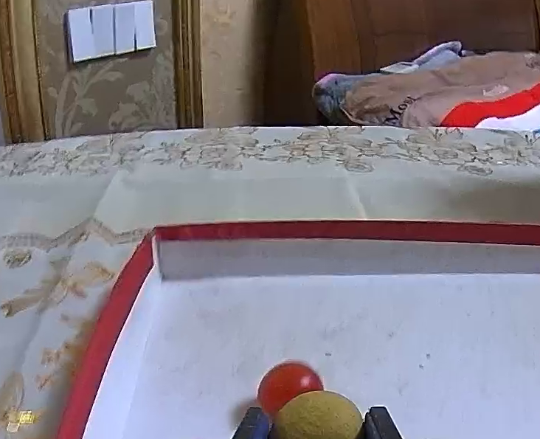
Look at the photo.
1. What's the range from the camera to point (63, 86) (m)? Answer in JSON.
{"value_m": 0.867}
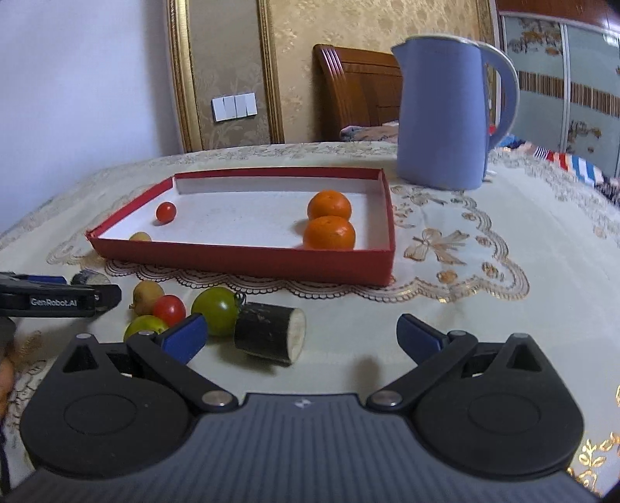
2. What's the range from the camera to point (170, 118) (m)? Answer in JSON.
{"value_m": 0.945}
